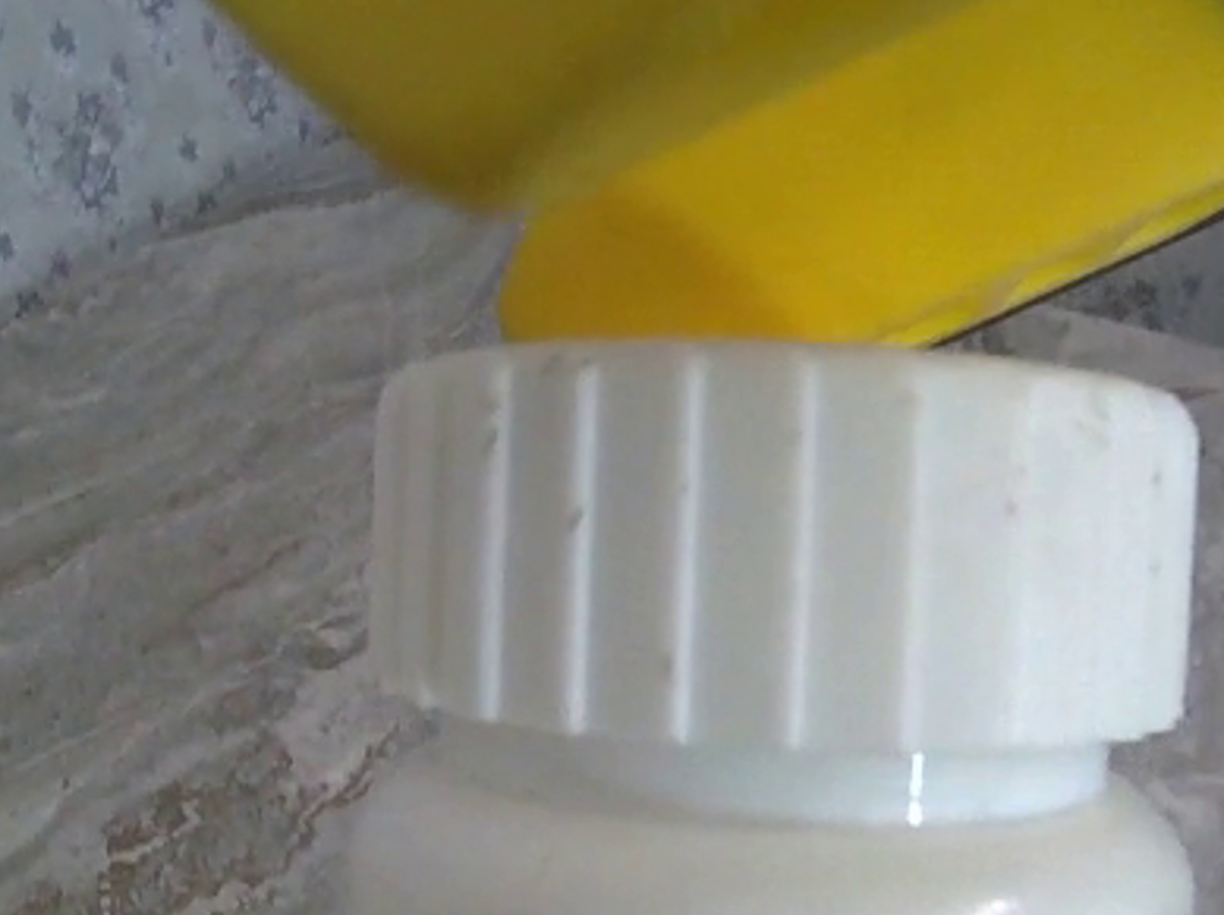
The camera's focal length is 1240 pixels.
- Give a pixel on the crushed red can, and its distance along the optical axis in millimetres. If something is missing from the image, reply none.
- none
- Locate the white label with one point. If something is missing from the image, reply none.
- none
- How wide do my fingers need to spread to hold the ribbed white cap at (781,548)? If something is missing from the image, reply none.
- roughly 15 mm
